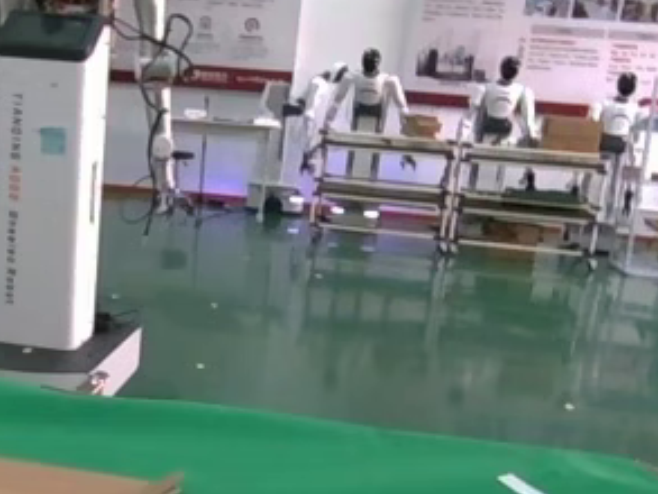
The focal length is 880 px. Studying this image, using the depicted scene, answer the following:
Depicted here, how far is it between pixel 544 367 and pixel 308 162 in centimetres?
277.5

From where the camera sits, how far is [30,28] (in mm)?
2467

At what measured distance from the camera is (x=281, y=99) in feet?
21.024

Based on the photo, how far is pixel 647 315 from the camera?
16.242 ft

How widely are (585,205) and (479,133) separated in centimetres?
82.1

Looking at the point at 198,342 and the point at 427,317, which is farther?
the point at 427,317

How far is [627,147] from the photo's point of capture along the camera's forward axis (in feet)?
19.676

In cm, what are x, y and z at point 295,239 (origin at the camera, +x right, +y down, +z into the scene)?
(-23.5, -4.6, 592.7)

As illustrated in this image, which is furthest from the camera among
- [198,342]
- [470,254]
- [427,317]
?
[470,254]

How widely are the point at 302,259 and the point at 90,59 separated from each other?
3.043 meters

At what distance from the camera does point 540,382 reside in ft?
11.889

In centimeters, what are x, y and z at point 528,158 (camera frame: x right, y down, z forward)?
(124.0, -54.5, 593.6)

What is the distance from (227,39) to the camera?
21.251 ft

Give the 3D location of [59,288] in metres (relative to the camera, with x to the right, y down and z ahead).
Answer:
(-0.796, 0.119, 2.534)

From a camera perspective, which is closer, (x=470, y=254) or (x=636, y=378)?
(x=636, y=378)

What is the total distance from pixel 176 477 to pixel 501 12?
6253mm

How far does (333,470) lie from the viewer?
0.679 meters

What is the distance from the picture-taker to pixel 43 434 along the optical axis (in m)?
0.699

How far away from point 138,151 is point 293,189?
1129mm

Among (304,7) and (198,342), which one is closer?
(198,342)

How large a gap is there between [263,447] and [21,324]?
2.026m

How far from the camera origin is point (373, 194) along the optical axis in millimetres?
6156

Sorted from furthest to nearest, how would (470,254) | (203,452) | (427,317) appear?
(470,254) > (427,317) > (203,452)
